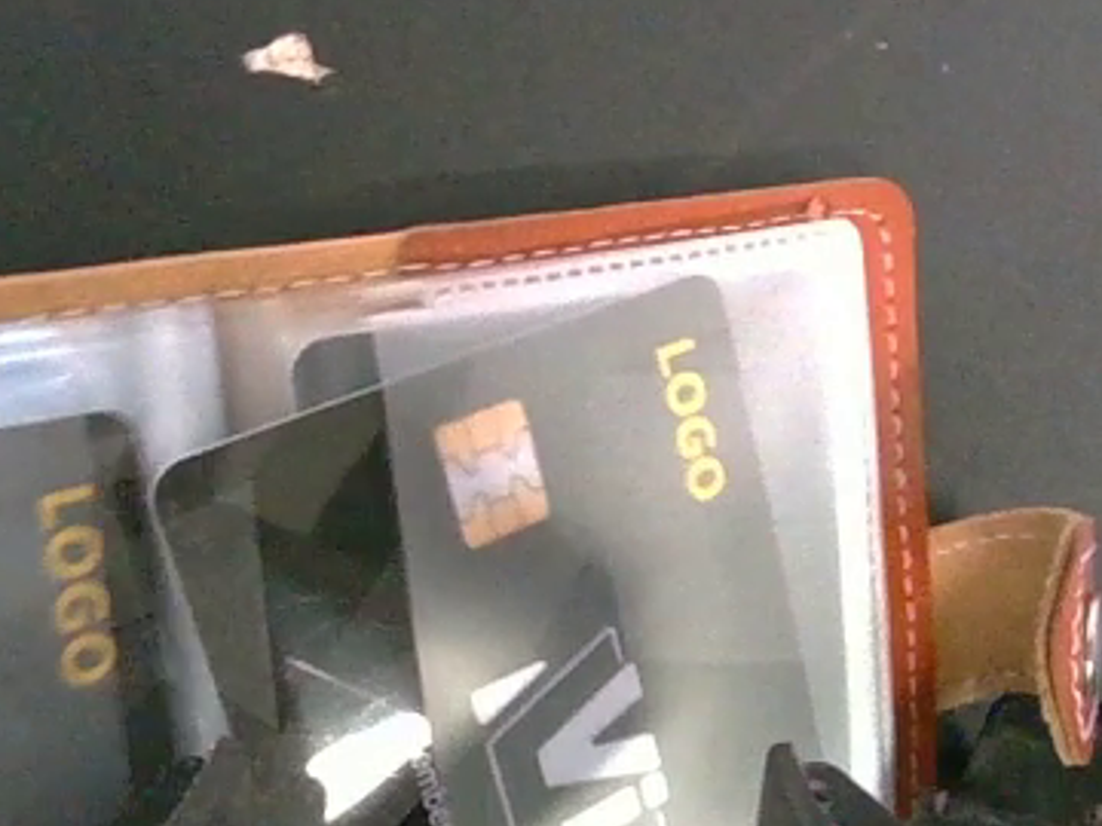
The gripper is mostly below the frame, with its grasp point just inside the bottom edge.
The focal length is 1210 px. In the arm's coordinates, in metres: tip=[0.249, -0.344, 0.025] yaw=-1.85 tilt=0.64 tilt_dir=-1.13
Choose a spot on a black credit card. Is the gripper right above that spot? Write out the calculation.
Black credit card: pixel (573, 585)
Where the gripper would land: (469, 796)
Error right in the image ≈ 0.010 m
Error up in the image ≈ 0.016 m
Image right, in the arm's axes = (cos(yaw), sin(yaw)) = (cos(-1.85), sin(-1.85)) = (-0.276, -0.961)
Image up, in the arm's axes = (-sin(yaw), cos(yaw)) = (0.961, -0.276)
Move = error right × image right + error up × image up = 0.010 × (-0.276, -0.961) + 0.016 × (0.961, -0.276) = (0.013, -0.014) m
Goal = tip + move = (0.249, -0.344) + (0.013, -0.014) = (0.262, -0.358) m
Distance to move = √(0.013² + (-0.014)²) = 0.019 m
Lined up (within 0.02 m)? 0.019 < 0.02, so yes
